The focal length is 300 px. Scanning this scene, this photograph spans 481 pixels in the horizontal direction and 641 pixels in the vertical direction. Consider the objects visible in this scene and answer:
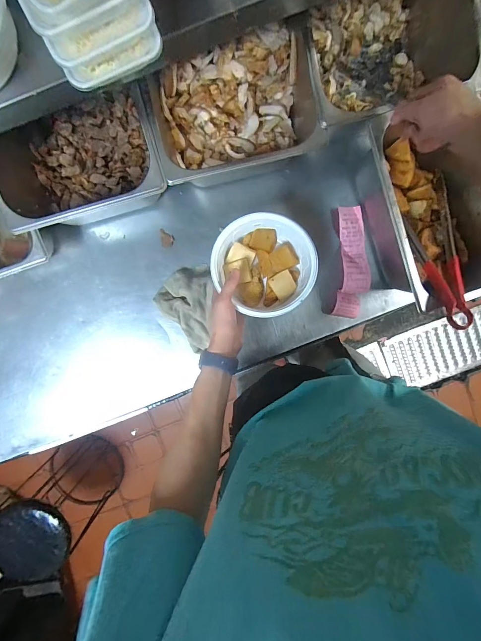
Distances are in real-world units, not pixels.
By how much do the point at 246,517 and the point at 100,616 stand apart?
15.9cm

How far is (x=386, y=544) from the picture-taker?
7.83 inches

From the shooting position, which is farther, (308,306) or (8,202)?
(308,306)

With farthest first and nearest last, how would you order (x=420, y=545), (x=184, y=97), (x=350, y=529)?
(x=184, y=97) > (x=350, y=529) > (x=420, y=545)

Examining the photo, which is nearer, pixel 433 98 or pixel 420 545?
pixel 420 545

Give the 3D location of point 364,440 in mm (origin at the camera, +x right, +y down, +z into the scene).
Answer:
(121, 116, 293)

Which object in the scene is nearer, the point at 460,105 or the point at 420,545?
the point at 420,545

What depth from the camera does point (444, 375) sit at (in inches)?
60.32

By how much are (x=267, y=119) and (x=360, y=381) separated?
0.476 m

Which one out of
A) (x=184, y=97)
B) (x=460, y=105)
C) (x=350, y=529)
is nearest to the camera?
(x=350, y=529)

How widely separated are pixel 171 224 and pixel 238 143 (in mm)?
201

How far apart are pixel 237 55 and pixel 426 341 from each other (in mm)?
1458

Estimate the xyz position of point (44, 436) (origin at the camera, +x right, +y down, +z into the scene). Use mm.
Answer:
(-449, 266, 690)

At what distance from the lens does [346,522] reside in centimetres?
23.1

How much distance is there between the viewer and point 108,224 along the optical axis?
0.623 metres

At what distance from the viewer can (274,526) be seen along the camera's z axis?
0.834 ft

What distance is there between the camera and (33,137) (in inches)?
22.85

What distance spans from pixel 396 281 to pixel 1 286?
81.5 cm

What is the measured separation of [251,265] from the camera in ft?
1.737

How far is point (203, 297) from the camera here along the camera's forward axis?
1.927 ft

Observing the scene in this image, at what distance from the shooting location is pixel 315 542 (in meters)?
0.226

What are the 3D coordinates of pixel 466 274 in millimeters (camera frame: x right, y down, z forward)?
(407, -83, 543)

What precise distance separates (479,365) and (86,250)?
5.841ft
